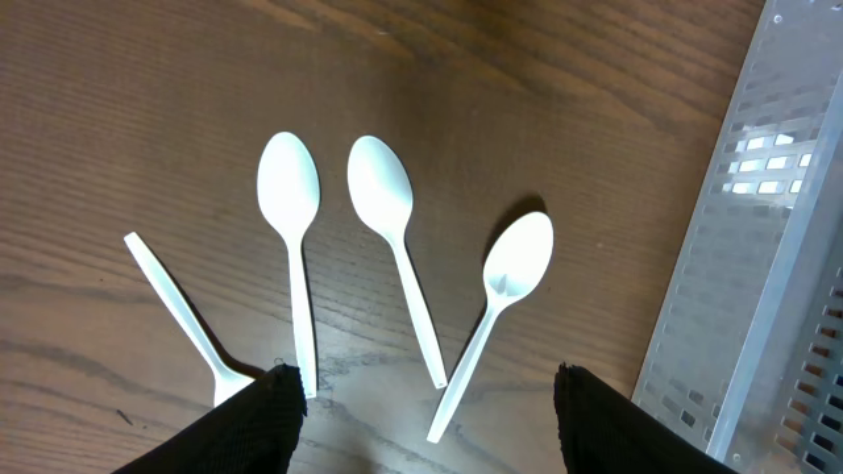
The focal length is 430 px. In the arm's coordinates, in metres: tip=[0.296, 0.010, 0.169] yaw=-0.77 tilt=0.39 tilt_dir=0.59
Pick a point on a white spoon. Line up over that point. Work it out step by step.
White spoon: pixel (287, 178)
Spot straight below the gripper: (398, 269)
Error right in the picture ≈ -0.067 m
Error up in the picture ≈ 0.056 m
Picture right, in the arm's axes = (cos(yaw), sin(yaw)) = (cos(-0.77), sin(-0.77)) = (0.718, -0.696)
Picture up, in the arm's axes = (-sin(yaw), cos(yaw)) = (0.696, 0.718)
Move = error right · picture right + error up · picture up = -0.067 · (0.718, -0.696) + 0.056 · (0.696, 0.718) = (-0.009, 0.087) m
Target = tip + move = (0.296, 0.010) + (-0.009, 0.087) = (0.287, 0.097) m
Distance to move = √((-0.009)² + 0.087²) = 0.087 m
Lined up to begin with (within 0.02 m)? 0.087 ≥ 0.02, so no
